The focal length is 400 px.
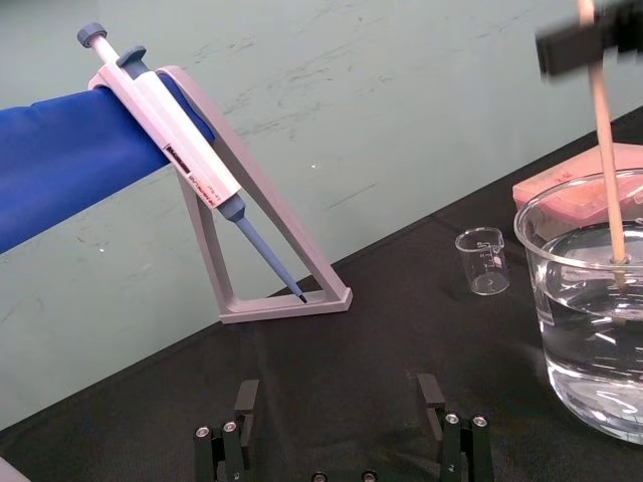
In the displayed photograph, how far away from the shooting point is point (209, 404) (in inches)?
13.97

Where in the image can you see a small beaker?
(485, 261)

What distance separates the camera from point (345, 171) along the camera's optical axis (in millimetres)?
771

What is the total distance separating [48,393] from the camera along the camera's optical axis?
2.523ft

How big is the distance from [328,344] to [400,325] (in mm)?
68

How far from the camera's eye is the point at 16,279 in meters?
0.645

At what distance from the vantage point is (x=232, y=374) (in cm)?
37.9

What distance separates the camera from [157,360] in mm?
440

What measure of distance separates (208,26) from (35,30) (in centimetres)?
21.8

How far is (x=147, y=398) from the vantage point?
1.276ft

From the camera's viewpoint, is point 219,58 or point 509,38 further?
point 509,38

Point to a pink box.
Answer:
(578, 191)

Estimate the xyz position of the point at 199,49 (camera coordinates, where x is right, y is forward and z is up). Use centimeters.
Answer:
(-18.7, 59.0, 28.6)

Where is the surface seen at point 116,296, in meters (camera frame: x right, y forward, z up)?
(-0.379, 0.719, -0.101)

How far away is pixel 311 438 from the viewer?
286 millimetres

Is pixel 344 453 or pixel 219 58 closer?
pixel 344 453

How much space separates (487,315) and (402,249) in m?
0.141

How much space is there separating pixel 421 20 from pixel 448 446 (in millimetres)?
733

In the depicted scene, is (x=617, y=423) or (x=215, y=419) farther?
(x=215, y=419)
